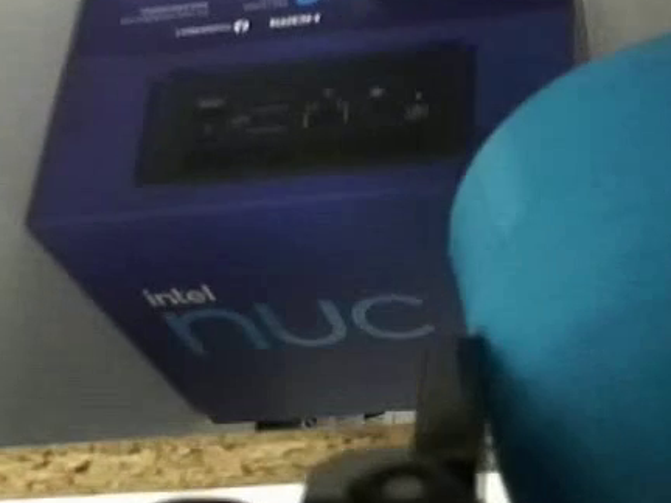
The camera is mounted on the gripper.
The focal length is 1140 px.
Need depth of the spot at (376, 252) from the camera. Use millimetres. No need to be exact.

369 millimeters

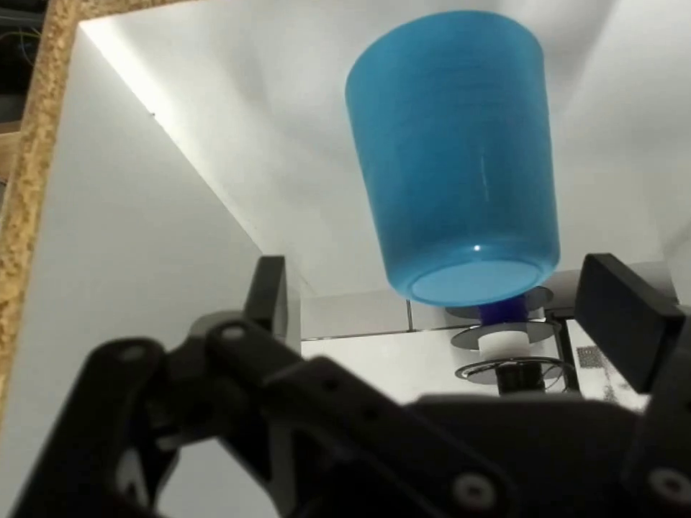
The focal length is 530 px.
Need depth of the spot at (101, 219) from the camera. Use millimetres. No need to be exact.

184 millimeters

